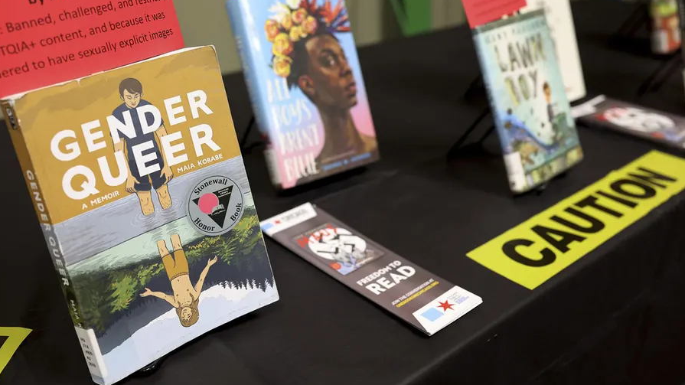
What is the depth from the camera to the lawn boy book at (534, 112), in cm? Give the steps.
Edges: (506, 16), (548, 182)
Actual size across the line of sight ≈ 27.5 cm
Size in pixels = sqrt((548 - 506)^2 + (182 - 16)^2) = 171 px
Focal length ≈ 560 px
Distance from the camera = focal length * actual size / size in pixels = 560 * 27.5 / 171 = 90.1 cm
